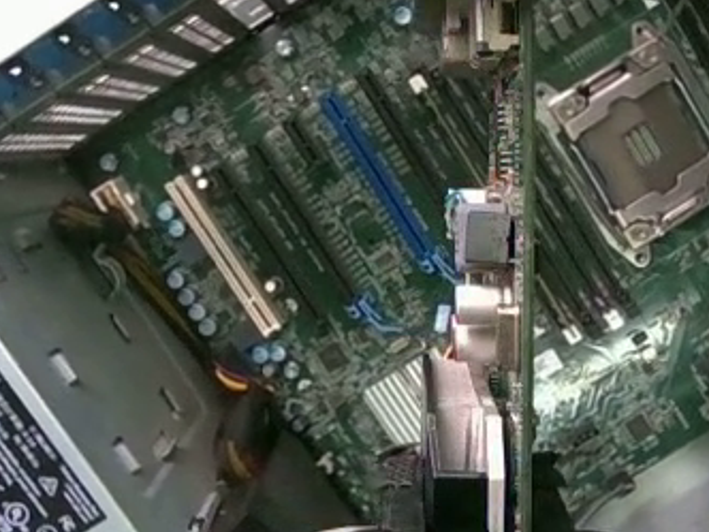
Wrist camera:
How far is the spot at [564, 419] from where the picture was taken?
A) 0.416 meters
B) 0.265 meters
A
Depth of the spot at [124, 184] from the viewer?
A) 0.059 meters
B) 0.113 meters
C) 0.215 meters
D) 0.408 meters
D
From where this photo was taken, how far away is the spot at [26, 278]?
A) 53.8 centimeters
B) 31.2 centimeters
B
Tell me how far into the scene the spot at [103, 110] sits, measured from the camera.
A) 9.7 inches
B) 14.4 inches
B
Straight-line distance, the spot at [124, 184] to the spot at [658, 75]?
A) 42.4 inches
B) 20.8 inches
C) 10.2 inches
C
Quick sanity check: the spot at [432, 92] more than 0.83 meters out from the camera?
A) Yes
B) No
B
